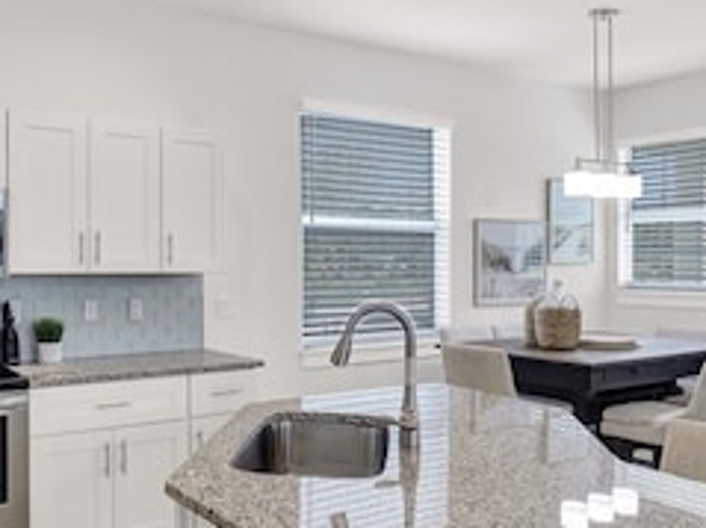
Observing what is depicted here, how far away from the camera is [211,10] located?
4349 millimetres

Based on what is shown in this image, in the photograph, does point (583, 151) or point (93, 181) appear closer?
point (93, 181)

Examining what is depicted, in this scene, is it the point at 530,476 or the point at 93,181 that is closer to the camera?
the point at 530,476

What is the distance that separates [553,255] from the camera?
6250 millimetres

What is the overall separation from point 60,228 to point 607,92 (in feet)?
15.2

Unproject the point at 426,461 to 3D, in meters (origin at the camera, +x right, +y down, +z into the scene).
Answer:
(0.16, 0.47, 1.97)

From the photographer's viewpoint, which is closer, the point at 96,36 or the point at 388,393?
the point at 388,393

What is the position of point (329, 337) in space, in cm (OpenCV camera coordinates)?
(-17, 45, 497)

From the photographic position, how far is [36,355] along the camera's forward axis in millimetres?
3648

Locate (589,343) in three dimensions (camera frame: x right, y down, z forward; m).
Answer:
(1.21, 0.43, 4.55)

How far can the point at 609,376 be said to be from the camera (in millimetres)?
4037

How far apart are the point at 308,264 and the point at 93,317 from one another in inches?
56.0

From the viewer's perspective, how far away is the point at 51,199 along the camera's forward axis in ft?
11.5

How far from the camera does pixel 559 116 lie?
251 inches

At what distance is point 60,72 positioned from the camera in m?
3.91

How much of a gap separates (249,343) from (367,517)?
3099 mm

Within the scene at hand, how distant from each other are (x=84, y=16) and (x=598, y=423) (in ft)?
10.9

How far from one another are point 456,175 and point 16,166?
3.09 metres

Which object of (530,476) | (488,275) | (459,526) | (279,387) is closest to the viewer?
(459,526)

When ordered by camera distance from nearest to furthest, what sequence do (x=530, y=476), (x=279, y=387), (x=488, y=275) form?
(x=530, y=476)
(x=279, y=387)
(x=488, y=275)

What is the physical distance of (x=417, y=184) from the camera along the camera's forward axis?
5509 millimetres

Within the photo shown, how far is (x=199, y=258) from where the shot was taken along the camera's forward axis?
401 cm

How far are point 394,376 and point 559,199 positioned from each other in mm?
1940
